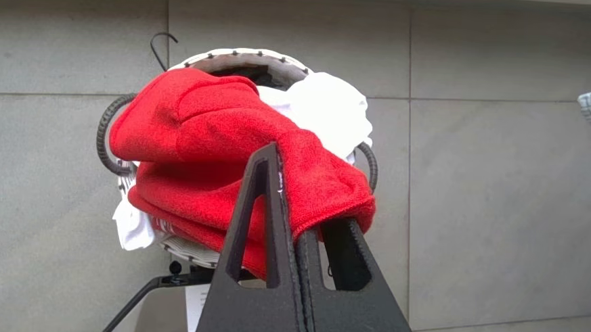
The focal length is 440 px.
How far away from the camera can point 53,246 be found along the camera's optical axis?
96.4cm

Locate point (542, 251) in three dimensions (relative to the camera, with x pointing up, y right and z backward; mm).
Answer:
(-248, 703, -1338)

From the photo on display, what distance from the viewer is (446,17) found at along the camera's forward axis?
4.024ft

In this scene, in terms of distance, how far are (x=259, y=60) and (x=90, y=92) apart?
18.76 inches

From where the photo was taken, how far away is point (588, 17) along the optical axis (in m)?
1.35

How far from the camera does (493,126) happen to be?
127.8cm

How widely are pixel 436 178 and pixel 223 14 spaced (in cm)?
70.6

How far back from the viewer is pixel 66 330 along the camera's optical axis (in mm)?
980

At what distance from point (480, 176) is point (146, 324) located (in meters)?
0.96

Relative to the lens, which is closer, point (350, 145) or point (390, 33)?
point (350, 145)

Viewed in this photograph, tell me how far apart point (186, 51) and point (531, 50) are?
0.95m

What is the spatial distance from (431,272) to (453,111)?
1.441 ft

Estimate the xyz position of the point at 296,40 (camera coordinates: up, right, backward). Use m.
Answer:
(0.313, -0.001, -1.113)

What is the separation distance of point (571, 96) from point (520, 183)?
0.962ft

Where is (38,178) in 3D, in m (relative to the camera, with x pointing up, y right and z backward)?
(-0.028, -0.593, -0.950)

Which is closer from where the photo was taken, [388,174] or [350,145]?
[350,145]

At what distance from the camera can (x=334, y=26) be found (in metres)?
1.14

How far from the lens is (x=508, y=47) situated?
1.28 meters

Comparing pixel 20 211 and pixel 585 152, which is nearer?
pixel 20 211

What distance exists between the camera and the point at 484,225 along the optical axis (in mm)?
1280

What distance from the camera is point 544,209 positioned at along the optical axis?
1.33 m
